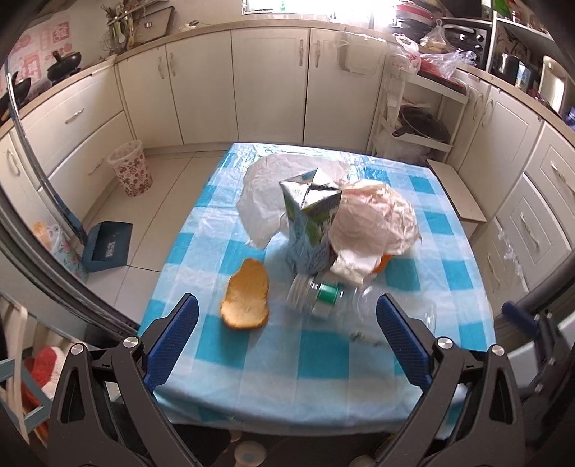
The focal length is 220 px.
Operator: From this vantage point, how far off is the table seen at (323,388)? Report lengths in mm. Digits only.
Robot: 183
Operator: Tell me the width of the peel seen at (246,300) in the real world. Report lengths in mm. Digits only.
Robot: 50
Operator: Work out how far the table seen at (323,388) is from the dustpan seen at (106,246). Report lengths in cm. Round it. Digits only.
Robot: 104
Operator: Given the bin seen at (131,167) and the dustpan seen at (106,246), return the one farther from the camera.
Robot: bin
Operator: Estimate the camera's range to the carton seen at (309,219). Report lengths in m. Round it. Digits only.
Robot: 0.19
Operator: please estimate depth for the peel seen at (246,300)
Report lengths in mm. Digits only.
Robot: 241
